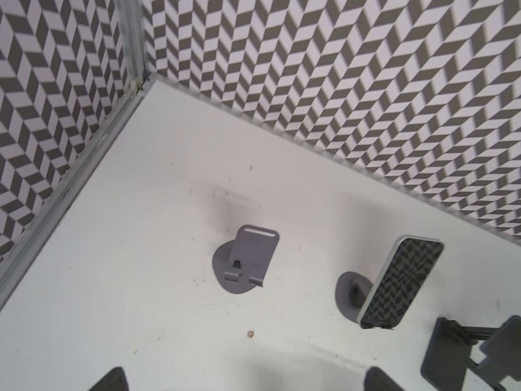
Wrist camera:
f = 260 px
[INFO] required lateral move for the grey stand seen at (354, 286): right
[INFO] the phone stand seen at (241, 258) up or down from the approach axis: down
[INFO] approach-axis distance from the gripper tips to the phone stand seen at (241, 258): 0.265 metres
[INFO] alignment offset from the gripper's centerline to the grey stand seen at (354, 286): right 0.211 metres, down 0.204 metres
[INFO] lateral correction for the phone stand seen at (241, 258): right 0.011 metres
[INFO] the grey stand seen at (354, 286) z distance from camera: 0.459 metres
